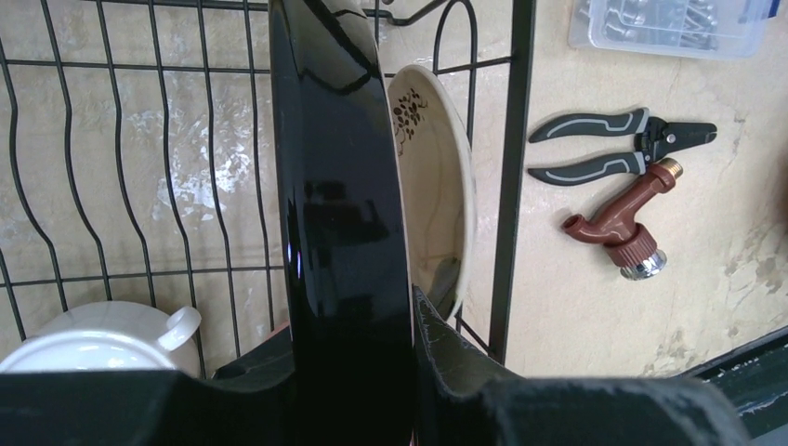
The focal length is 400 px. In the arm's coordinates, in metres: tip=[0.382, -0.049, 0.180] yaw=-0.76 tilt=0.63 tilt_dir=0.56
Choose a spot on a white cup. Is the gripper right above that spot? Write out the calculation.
White cup: pixel (116, 334)
Going straight down, the gripper lands at: (349, 207)
Error right in the image ~ -0.144 m
Error up in the image ~ -0.063 m
Image right, in the arm's axes = (cos(yaw), sin(yaw)) = (cos(-0.76), sin(-0.76)) = (0.725, -0.689)
Image up, in the arm's axes = (-sin(yaw), cos(yaw)) = (0.689, 0.725)
Move = error right * image right + error up * image up = -0.144 * (0.725, -0.689) + (-0.063) * (0.689, 0.725) = (-0.148, 0.054) m
Goal = tip + move = (0.382, -0.049) + (-0.148, 0.054) = (0.234, 0.005) m
Distance to move = sqrt((-0.148)**2 + 0.054**2) = 0.158 m
Lined up (within 0.02 m)? 0.158 >= 0.02, so no
